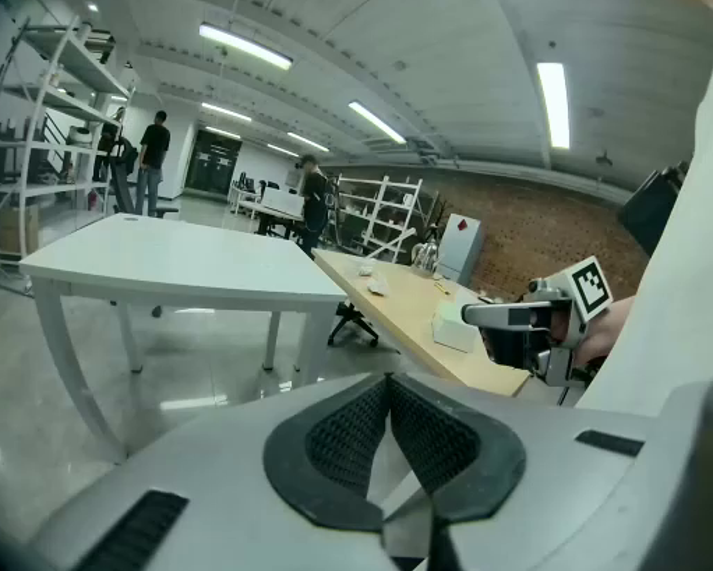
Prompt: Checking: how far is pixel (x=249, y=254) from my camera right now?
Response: Roughly 66.1cm.

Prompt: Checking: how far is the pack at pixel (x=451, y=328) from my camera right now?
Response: Roughly 45.7cm.

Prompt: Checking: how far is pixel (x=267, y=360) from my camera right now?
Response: Roughly 118.3cm.

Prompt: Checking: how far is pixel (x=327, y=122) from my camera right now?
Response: Roughly 374.1cm.

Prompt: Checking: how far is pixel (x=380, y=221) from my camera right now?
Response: Roughly 429.6cm.

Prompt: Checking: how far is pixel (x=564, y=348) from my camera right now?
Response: Roughly 17.3cm.

